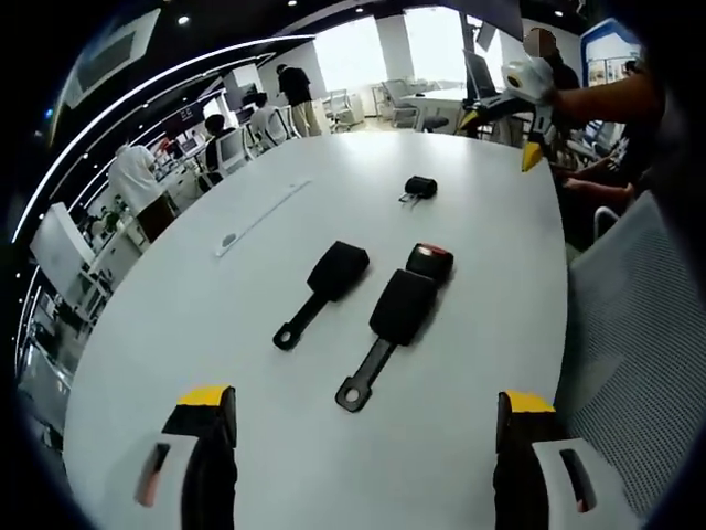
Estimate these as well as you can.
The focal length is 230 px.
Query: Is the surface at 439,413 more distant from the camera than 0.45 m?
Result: No
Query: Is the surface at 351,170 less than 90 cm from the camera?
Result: Yes
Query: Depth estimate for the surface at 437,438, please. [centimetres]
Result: 16.5 cm
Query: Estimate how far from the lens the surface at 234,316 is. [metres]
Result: 0.299 m
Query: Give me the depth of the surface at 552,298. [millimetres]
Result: 222 mm
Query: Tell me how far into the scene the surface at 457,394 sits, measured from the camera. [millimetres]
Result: 187 mm
